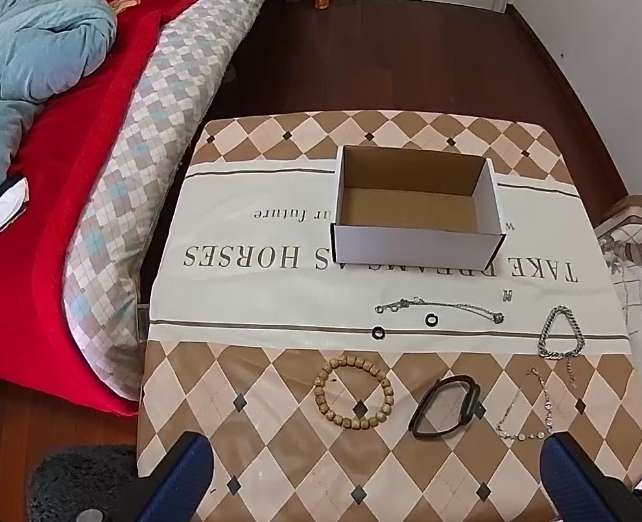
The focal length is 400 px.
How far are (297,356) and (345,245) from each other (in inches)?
4.92

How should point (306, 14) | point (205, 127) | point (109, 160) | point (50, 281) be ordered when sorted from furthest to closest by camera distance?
point (306, 14) → point (205, 127) → point (109, 160) → point (50, 281)

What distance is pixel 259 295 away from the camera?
0.435 metres

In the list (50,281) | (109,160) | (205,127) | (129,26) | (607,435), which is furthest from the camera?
(129,26)

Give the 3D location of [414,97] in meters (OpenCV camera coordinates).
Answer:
(0.319, -0.605, 1.337)

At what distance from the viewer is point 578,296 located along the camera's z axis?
1.346 ft

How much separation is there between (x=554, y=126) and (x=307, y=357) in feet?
4.563

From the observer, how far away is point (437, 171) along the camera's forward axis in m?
0.466

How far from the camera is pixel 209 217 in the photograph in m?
0.501

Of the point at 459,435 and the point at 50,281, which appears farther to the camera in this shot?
the point at 50,281

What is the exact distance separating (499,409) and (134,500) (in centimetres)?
36.8

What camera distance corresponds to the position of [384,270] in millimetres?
442

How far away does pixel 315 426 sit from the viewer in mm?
356

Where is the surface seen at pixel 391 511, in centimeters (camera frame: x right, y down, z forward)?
(5.9, 22.6, 30.7)

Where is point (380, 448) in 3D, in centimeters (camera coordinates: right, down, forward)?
(5.3, 17.4, 34.0)

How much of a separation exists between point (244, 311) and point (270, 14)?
6.441 feet

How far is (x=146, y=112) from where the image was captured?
62.1cm

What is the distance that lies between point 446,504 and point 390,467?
2.57 inches

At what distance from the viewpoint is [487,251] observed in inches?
15.84

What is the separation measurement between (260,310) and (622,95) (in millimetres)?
1316

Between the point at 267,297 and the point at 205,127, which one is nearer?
the point at 267,297

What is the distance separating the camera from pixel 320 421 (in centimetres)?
35.8

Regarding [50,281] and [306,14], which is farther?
[306,14]
